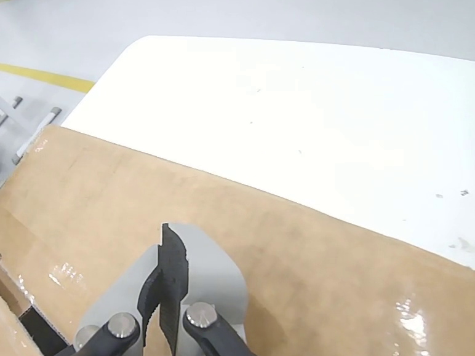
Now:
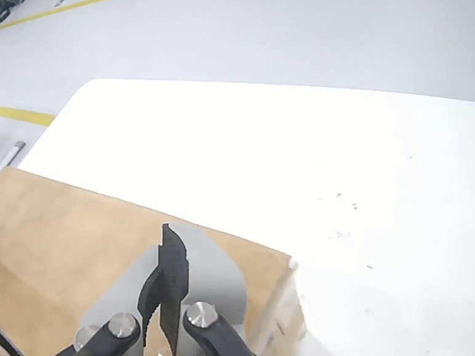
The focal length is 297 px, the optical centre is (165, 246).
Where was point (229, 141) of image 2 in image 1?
[310, 112]
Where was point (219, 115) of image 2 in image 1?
[297, 80]
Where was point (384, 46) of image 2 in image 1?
[465, 25]
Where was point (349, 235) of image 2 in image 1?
[471, 244]
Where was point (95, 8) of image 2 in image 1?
out of view
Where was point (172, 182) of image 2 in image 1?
[235, 158]
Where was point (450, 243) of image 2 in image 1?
out of view
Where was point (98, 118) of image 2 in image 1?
[148, 79]
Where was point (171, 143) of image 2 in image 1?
[236, 111]
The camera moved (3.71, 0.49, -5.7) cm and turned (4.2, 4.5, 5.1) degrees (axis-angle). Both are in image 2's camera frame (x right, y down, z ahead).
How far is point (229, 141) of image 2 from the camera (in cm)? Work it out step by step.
Match in image 1: (310, 112)
Lens distortion: too large to triangulate
Depth by eye ≈ 40.4 cm
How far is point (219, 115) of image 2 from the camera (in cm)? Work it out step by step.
Match in image 1: (297, 80)
Lens distortion: too large to triangulate
Depth by eye ≈ 43.5 cm
